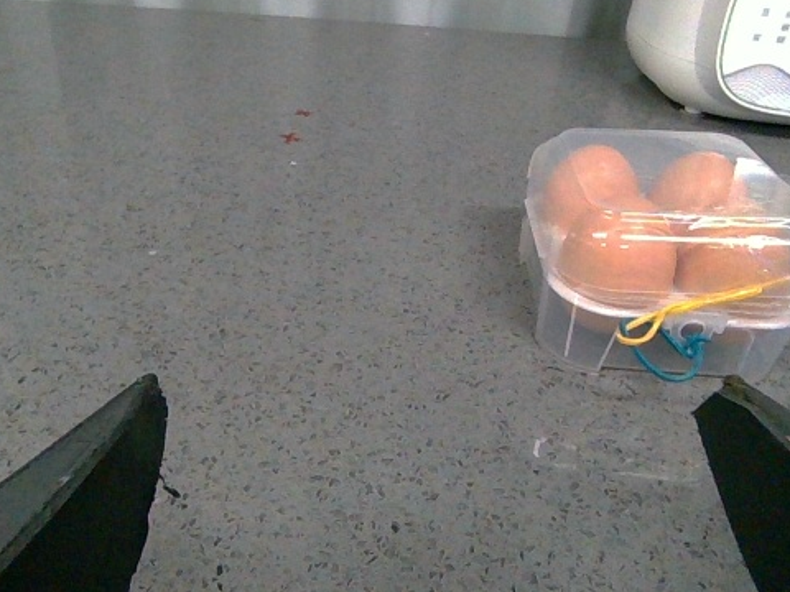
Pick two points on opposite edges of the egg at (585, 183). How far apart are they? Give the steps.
Real size ~ 4.2 cm
Edges: (544, 204), (628, 162)
Apparent size = sqrt((628 - 544)**2 + (204 - 162)**2) = 94 px
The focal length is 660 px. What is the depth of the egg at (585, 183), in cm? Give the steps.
Distance from the camera = focal length * real size / apparent size = 660 * 4.2 / 94 = 29.5 cm
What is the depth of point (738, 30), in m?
0.45
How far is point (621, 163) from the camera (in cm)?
28.6
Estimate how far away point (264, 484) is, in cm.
20.6
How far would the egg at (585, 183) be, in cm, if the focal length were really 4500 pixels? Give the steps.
Distance from the camera = focal length * real size / apparent size = 4500 * 4.2 / 94 = 201.1 cm
